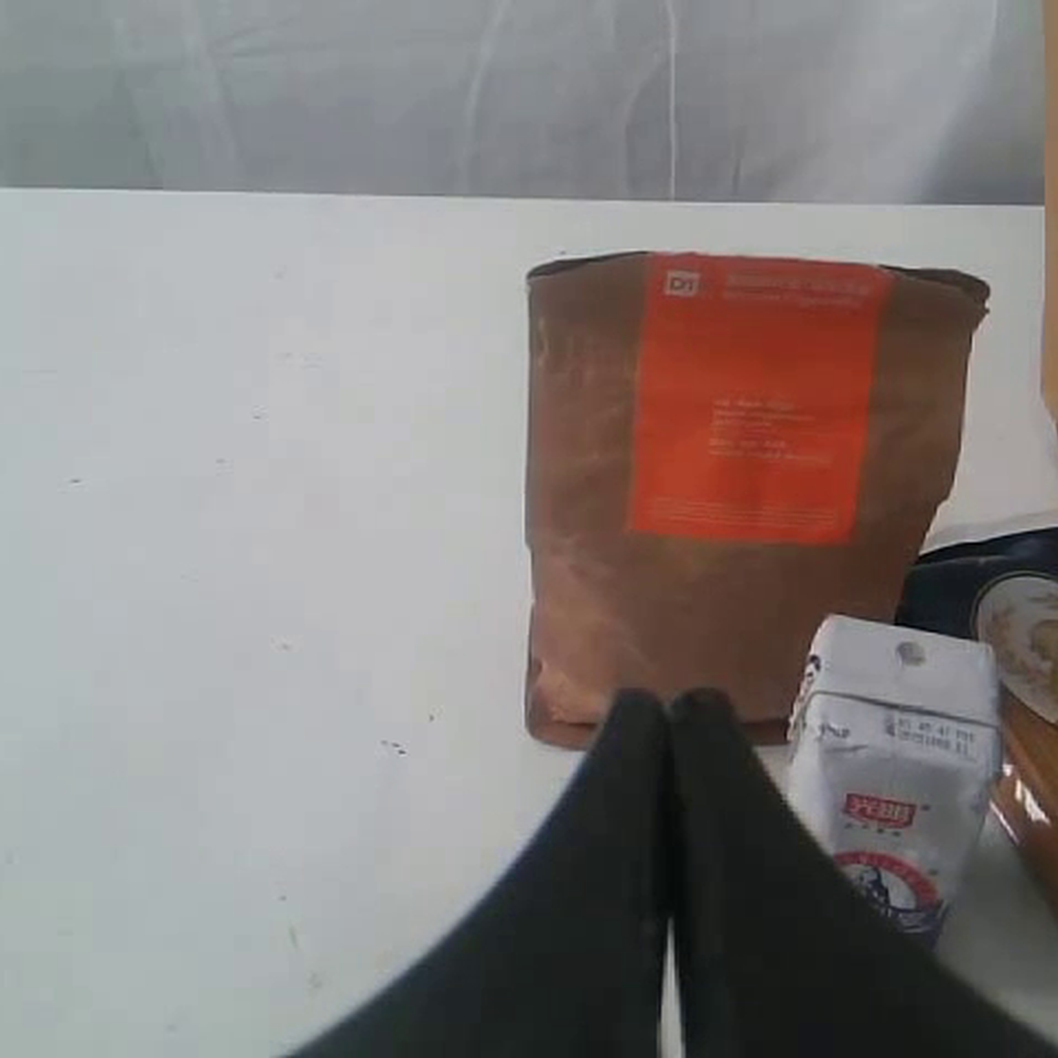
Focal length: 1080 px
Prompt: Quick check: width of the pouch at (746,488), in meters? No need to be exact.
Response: Something like 0.12 meters.

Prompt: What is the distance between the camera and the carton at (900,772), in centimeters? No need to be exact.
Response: Maybe 25 centimeters.

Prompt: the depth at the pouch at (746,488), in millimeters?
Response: The depth is 308 millimeters.

